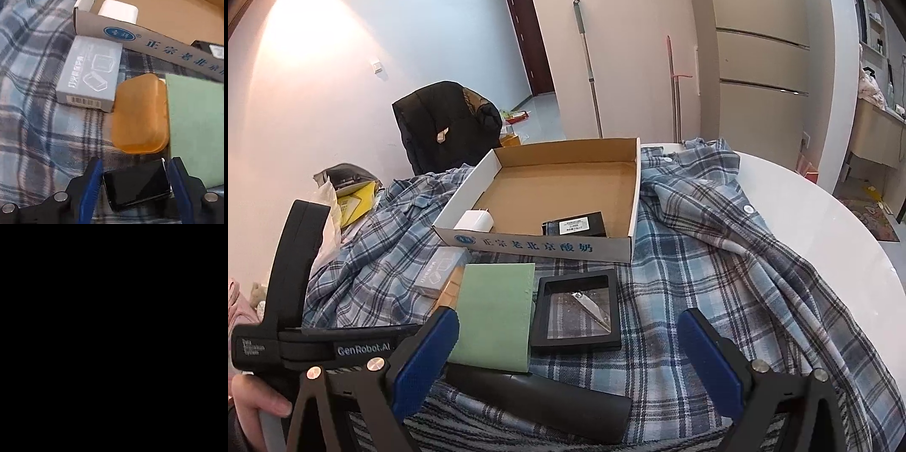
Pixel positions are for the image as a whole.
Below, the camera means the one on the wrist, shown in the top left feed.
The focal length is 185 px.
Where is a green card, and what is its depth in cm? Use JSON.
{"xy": [199, 133], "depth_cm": 14.2}
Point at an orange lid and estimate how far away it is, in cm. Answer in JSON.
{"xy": [140, 118], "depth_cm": 12.8}
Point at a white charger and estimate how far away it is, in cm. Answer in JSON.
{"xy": [118, 9], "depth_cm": 17.1}
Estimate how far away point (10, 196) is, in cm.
10.2
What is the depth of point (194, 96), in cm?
15.1
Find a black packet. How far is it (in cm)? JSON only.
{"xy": [216, 51], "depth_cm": 20.8}
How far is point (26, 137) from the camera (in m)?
0.12
